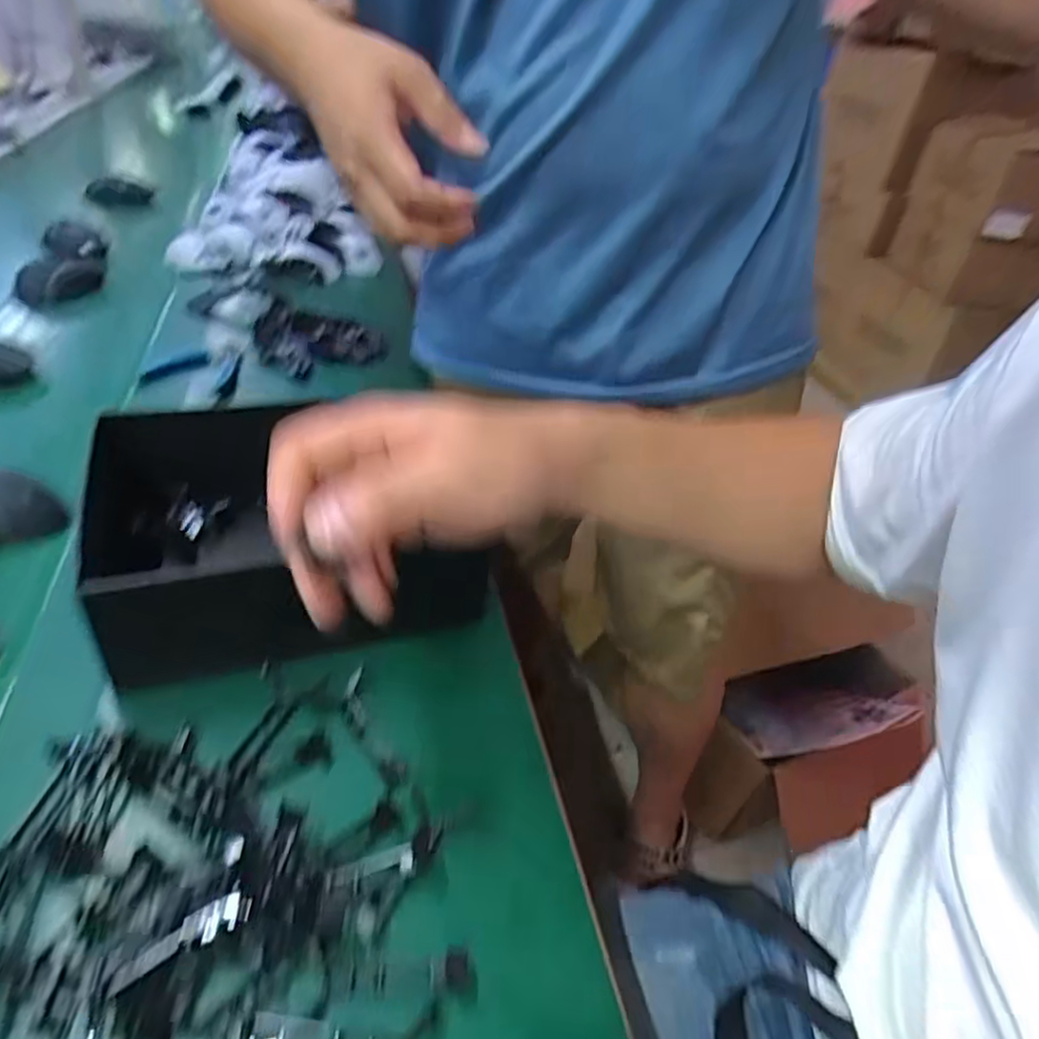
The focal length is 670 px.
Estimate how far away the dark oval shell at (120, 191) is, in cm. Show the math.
Edge pixels: (84, 191), (156, 191)
Real size ≈ 12.3 cm
Apparent size = 156 - 84 = 72 px
Distance = focal length × real size / apparent size = 670 × 12.3 / 72 = 114.5 cm
